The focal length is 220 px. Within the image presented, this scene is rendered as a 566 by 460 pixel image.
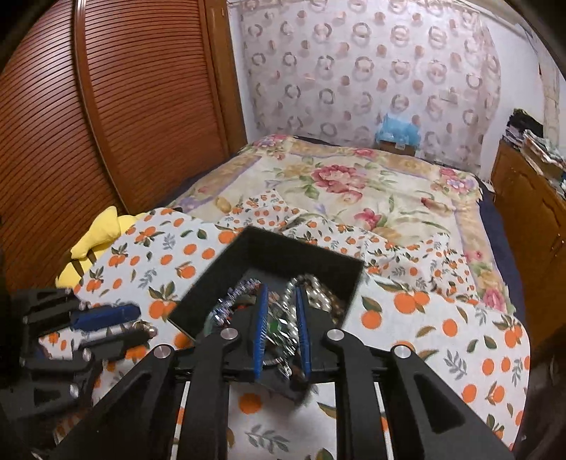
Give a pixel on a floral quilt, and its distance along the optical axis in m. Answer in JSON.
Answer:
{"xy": [340, 184], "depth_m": 0.917}

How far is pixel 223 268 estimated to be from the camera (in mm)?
212

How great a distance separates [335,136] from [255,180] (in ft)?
4.08

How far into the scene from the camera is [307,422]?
0.438 feet

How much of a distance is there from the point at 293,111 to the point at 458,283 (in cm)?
193.0

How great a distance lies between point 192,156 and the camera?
3.341ft

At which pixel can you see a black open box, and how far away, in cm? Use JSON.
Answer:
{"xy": [311, 255], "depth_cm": 20.6}

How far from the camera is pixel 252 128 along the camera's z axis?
2.11m

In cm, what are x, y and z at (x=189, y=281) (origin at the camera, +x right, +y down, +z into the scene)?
(-11.7, 5.4, 25.6)

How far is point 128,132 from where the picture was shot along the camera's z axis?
2.113 feet

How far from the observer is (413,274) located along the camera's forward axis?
0.44m

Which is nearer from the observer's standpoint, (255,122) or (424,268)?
(424,268)

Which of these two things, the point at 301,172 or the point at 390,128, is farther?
the point at 390,128

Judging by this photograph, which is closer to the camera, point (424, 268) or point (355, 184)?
point (424, 268)

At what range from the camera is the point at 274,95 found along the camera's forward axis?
1.75 meters

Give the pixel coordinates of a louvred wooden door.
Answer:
[106,124]

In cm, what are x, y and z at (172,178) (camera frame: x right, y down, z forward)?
(-53.1, -29.1, 93.7)

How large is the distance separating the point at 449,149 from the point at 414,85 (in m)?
0.60

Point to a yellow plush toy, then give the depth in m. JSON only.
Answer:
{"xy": [96, 237], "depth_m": 0.471}

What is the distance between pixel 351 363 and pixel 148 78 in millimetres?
1091

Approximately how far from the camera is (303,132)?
6.282 feet
